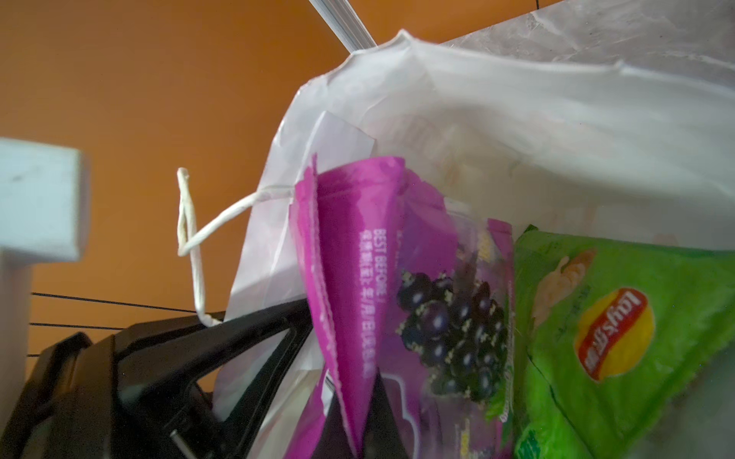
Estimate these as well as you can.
Q1. Between the spot at pixel 70,422 and the spot at pixel 152,208, what's closest to the camera?
(A) the spot at pixel 70,422 (B) the spot at pixel 152,208
A1. A

Q2. Distance of the spot at pixel 203,63 from the lens?
(A) 286.0 centimeters (B) 150.2 centimeters (C) 78.8 centimeters (D) 41.4 centimeters
A2. D

Q3. does the spot at pixel 279,178 sit closer to the lens than the spot at pixel 353,380 does
(A) No (B) Yes
A3. A

Q4. Give me the range from the camera to the spot at pixel 153,394.
(A) 8.3 centimeters (B) 65.1 centimeters (C) 32.8 centimeters (D) 16.5 centimeters
A4. A

Q5. Quick one: depth of the spot at pixel 238,70?
(A) 29.3 centimeters (B) 19.1 centimeters (C) 12.5 centimeters (D) 44.9 centimeters
A5. D

Q6. Please give distance of the spot at pixel 353,380 from the spot at pixel 152,208.
(A) 45.8 centimeters (B) 66.1 centimeters (C) 31.7 centimeters
A6. A

